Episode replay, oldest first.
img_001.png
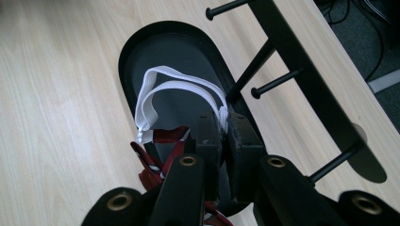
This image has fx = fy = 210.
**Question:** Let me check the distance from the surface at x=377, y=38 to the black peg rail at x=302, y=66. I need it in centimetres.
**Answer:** 162.7 centimetres.

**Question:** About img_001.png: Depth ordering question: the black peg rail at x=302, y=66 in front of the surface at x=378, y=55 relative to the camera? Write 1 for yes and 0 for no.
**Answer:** 1

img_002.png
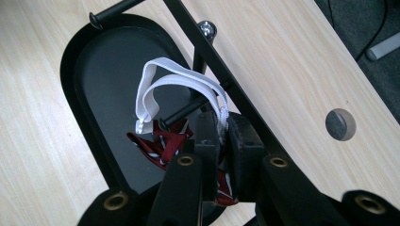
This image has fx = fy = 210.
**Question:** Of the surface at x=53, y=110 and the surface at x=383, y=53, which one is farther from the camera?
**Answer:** The surface at x=383, y=53.

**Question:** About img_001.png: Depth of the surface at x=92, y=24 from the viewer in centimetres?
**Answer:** 34.0 centimetres.

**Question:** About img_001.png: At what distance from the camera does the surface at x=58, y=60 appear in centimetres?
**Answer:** 31.5 centimetres.

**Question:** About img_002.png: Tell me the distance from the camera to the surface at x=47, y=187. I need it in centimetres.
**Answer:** 26.0 centimetres.

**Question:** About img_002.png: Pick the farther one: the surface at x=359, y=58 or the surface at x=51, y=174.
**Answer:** The surface at x=359, y=58.

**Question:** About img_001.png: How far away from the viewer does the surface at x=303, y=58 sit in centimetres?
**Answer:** 14.1 centimetres.

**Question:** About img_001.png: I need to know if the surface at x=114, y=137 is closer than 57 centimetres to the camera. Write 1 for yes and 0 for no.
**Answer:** 1

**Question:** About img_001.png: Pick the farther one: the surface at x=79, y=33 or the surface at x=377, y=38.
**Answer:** The surface at x=377, y=38.

